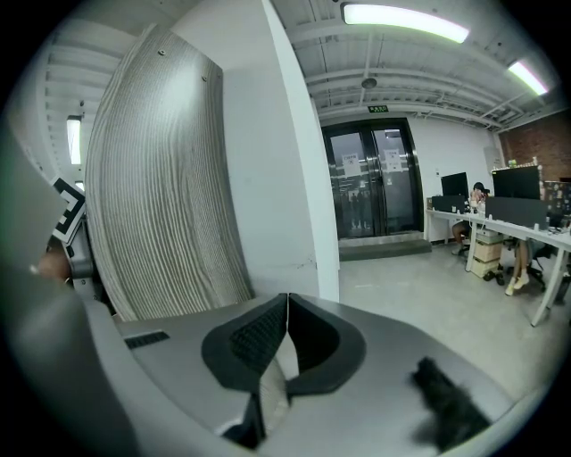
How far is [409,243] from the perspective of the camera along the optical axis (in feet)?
7.01

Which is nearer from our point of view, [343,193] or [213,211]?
[213,211]

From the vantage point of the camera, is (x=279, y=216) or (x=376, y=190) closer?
(x=279, y=216)

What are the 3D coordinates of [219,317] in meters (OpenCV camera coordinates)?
(-0.041, 0.052, 0.065)

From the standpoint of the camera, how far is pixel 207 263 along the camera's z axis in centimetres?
10.7

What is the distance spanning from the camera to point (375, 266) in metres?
2.04

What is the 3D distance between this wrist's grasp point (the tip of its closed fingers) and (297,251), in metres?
0.04

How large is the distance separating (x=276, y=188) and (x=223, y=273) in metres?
0.10

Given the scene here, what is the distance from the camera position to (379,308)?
129.7cm

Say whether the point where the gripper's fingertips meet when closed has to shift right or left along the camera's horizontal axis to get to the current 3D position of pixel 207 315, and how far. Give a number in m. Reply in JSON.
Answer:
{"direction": "left", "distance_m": 0.041}

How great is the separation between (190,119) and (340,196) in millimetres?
2783

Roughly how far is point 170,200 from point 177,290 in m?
0.07

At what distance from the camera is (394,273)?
67.27 inches

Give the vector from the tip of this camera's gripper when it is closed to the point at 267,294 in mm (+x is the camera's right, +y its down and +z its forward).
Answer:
(-20, 29, 51)

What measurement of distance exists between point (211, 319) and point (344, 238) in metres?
2.93

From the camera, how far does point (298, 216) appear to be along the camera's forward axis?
12.9 centimetres

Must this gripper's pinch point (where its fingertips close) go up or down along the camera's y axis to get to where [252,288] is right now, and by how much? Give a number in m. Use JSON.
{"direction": "down", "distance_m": 0.024}

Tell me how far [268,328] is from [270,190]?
0.389ft

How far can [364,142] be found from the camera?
221.2 centimetres

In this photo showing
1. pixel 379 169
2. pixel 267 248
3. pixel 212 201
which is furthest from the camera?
pixel 379 169

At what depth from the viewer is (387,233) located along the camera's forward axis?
2.45m

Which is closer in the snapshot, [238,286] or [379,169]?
[238,286]

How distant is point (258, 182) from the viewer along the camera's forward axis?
134 millimetres

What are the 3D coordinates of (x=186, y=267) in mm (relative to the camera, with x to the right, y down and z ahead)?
(-80, 30, 87)

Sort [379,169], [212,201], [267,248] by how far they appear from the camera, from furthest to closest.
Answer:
[379,169] → [267,248] → [212,201]

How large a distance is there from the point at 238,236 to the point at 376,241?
2.96 meters

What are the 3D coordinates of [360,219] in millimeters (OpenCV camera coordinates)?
(1462, -184, 2556)
